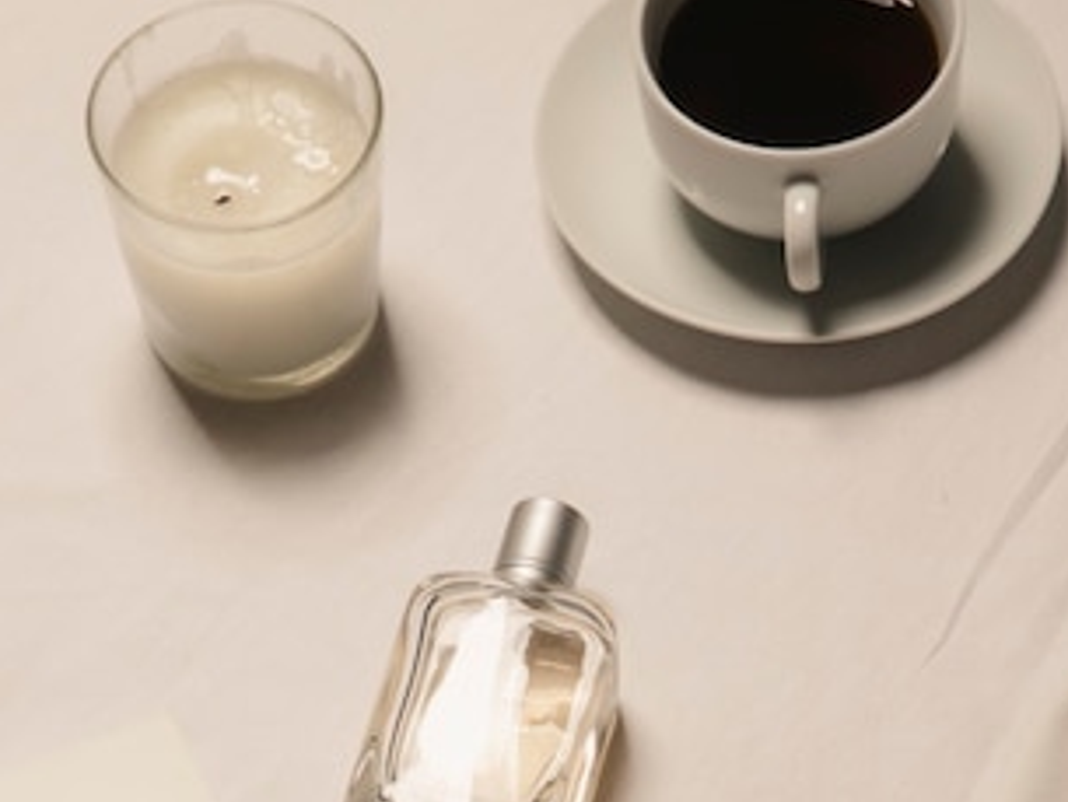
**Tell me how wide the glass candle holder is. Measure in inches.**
2.9 in

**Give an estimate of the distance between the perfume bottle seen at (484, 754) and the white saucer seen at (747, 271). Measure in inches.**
6.6 in

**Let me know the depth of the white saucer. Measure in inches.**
41.8 in

